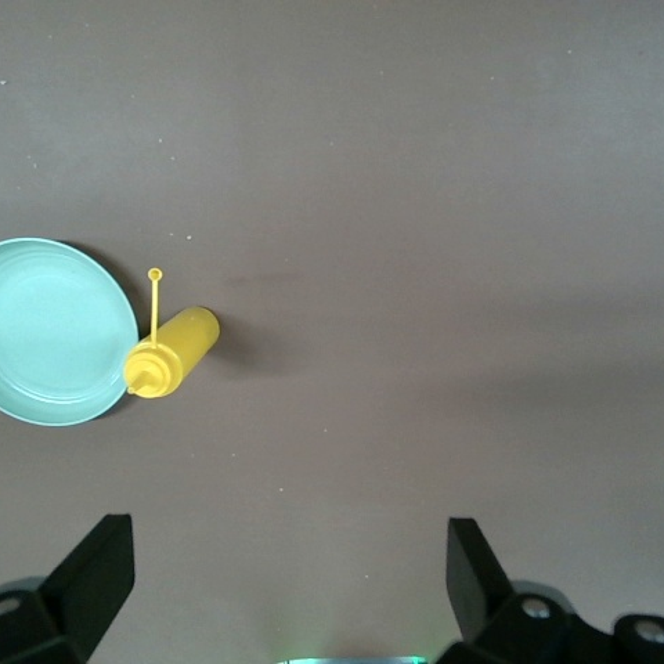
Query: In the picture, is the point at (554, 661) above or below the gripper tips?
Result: Below.
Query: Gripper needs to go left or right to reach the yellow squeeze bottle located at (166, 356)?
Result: Left.
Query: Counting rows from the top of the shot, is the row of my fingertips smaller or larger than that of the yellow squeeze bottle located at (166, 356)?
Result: Larger.
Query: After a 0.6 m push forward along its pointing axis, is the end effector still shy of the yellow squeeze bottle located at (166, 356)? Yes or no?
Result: No.
